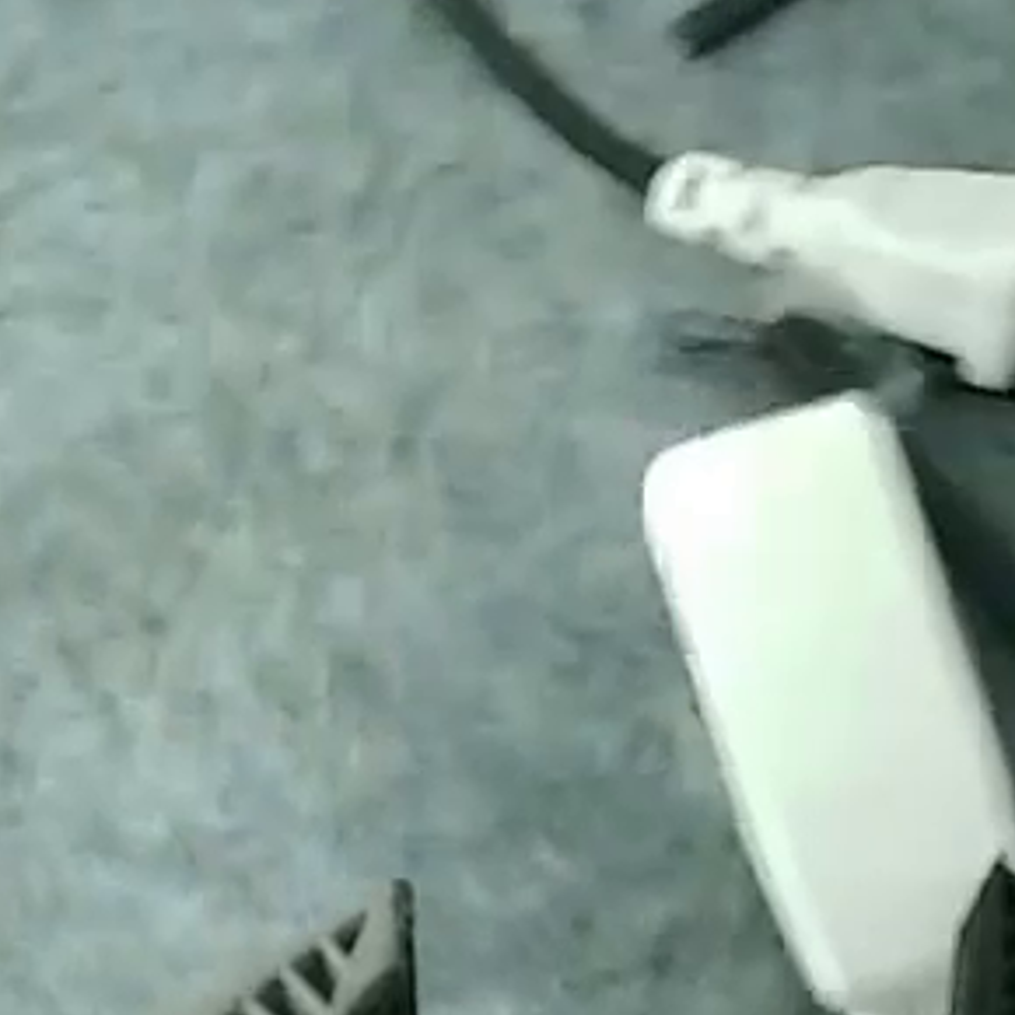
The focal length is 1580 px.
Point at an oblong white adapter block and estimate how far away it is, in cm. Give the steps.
Location: (831, 708)
Endpoints: (727, 784), (989, 696)
Apparent span = sqrt((989 - 727)^2 + (784 - 696)^2) = 276 px
Real span ≈ 2.2 cm
Distance = focal length * real span / apparent span = 1580 * 2.2 / 276 = 12.6 cm
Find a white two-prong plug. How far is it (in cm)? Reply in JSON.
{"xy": [918, 239], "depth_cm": 14.2}
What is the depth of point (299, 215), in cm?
16.6
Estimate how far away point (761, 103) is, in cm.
16.3
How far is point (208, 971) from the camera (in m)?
0.15
